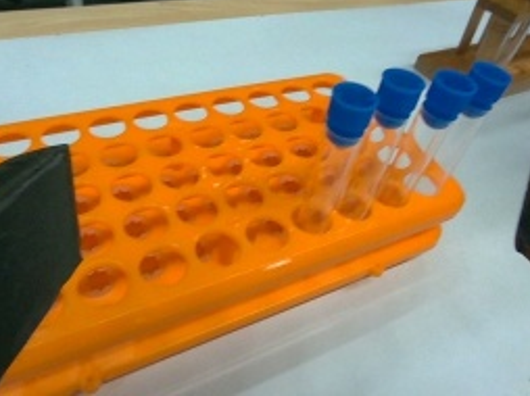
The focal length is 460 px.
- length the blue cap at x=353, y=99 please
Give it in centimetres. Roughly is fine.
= 2
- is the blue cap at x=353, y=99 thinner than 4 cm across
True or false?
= true
